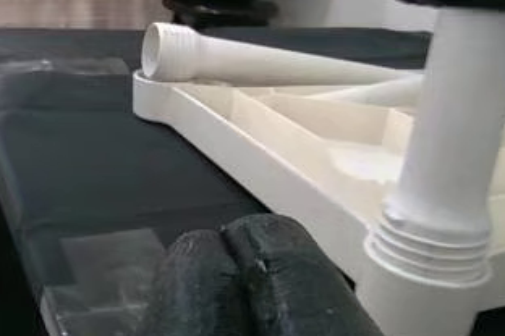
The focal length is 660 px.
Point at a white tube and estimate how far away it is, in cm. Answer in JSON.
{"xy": [178, 55], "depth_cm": 54.9}
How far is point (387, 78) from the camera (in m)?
0.620
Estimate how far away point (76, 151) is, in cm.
50.4
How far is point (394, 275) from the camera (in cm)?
28.9
